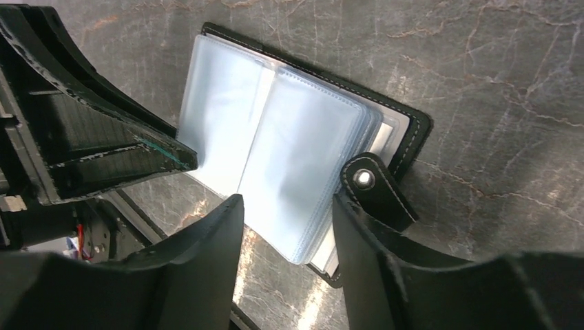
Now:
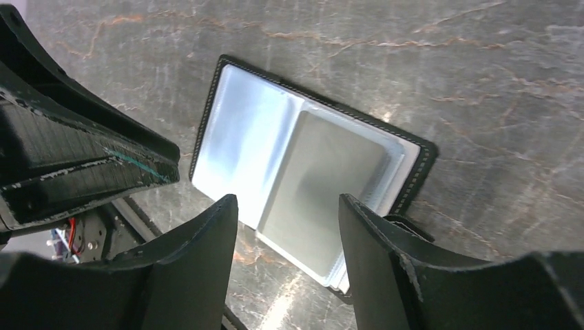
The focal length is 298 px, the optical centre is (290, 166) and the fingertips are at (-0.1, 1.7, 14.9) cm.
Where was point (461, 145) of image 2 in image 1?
[427, 80]
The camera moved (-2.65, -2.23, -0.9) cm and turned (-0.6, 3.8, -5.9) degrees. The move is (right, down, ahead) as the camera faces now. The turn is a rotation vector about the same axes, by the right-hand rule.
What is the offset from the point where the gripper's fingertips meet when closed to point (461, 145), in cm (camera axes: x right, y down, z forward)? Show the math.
In image 1: (427, 80)
Lens distortion: small
With the camera's turn undone = (427, 80) rotated by (0.6, -3.8, 5.9) degrees = (412, 92)
Shift in y = 92 - 145 = -53 px
Pixels from centre = 92 - 166 = -74 px
Depth = (focal length * move down - pixels from centre * move ahead) / shift = (298 * (-2.23) - (-74) * (-0.9)) / (-53) = (-664.54 - 66.6) / (-53) = -731.14 / (-53) = 13.8 cm
Right of the camera = (x - centre x) * depth / focal length = (461 - 290) * 13.8 / 298 = 7.9 cm
Down from the camera = (y - centre y) * depth / focal length = (145 - 166) * 13.8 / 298 = -1.0 cm
From the fingertips = (right, down, depth) - fingertips = (7.9, -1.0, 13.8) - (-0.1, 1.7, 14.9) = (8.0, -2.7, -1.1) cm
Is that point where the fingertips would close? no
